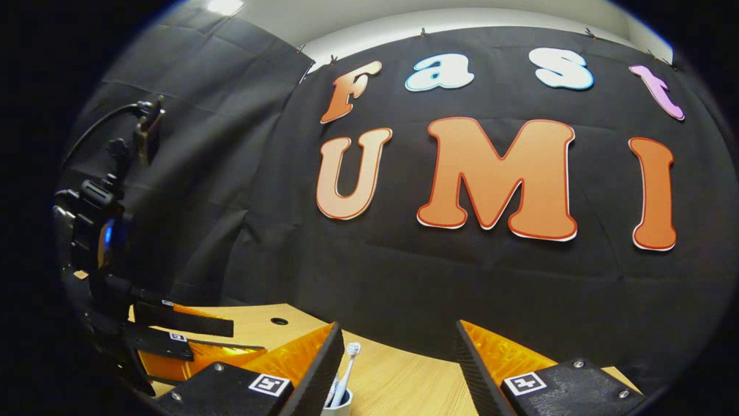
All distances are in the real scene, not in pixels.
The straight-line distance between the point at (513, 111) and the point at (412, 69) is 426 millimetres.
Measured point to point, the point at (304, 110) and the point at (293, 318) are 947 millimetres apart.
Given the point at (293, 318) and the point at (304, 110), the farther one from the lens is the point at (304, 110).
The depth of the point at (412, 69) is 677 millimetres.
